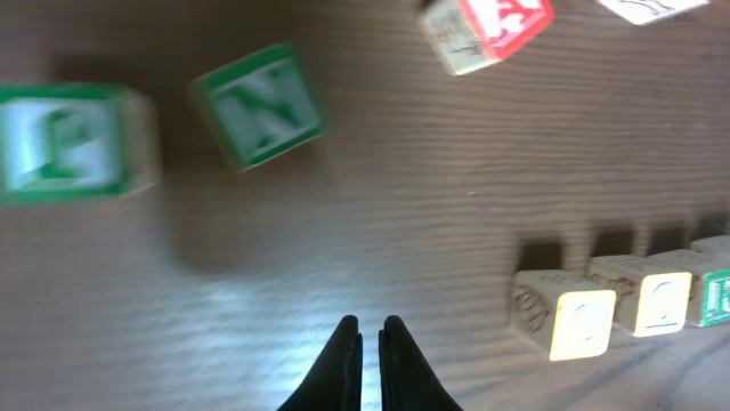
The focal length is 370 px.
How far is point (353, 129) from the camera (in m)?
0.151
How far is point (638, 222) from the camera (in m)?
0.201
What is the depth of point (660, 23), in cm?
18.6
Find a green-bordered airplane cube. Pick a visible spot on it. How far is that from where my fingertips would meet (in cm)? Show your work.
Where the fingertips would meet: pixel (363, 336), depth ≈ 9.5 cm
Green-bordered airplane cube: pixel (262, 109), depth ≈ 11.1 cm
Ahead = object depth − fingertip depth = 11.1 − 9.5 = 1.6 cm
Right of the fingertips ≈ -3.0 cm
Down from the fingertips ≈ -6.3 cm
Distance = √(ahead² + right² + down²) = √(1.6² + (-3.0)² + (-6.3)²) = 7.2 cm
